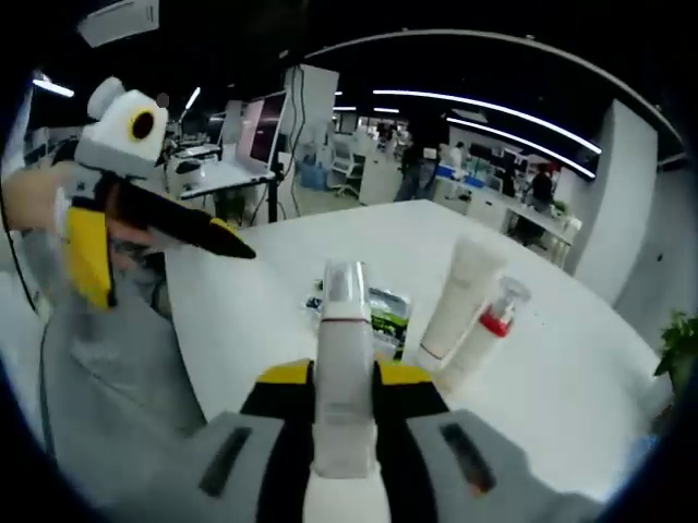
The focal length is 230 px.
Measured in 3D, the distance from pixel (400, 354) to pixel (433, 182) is 2.4 metres.
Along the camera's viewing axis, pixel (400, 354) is 0.3 metres out.
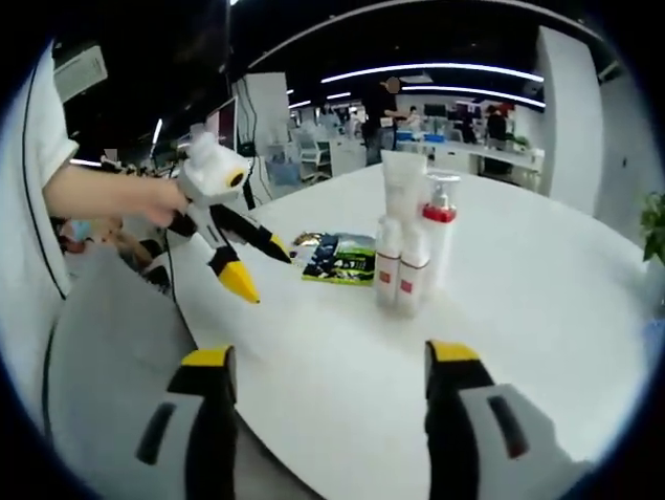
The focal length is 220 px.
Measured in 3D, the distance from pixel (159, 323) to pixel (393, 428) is 0.3 metres.
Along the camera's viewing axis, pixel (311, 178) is 3.5 metres out.
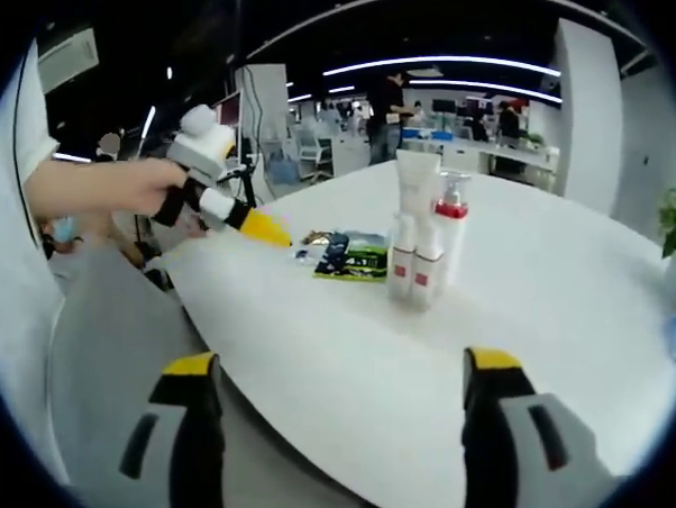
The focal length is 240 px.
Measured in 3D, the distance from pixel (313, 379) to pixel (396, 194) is 0.6 metres.
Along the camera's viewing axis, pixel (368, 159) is 2.8 metres out.
